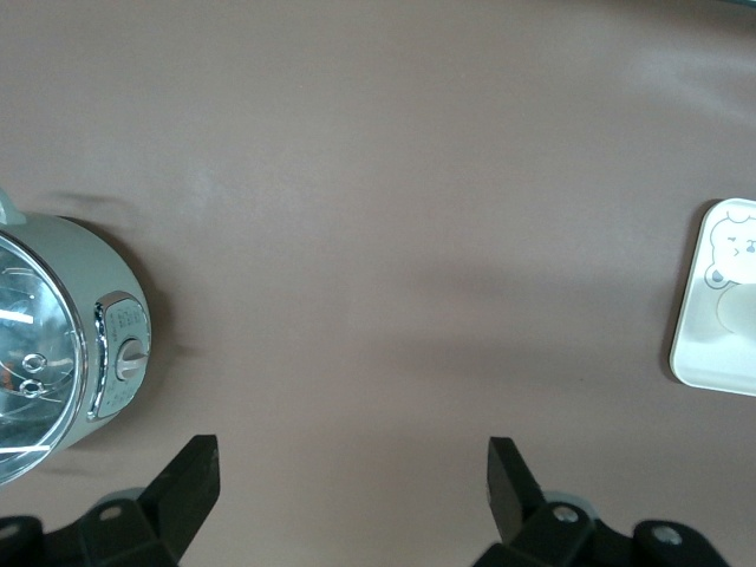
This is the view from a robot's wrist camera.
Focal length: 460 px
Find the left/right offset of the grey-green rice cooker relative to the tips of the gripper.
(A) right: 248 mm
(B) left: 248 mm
B
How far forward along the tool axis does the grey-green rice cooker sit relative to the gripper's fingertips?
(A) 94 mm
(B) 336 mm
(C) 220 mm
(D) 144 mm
C
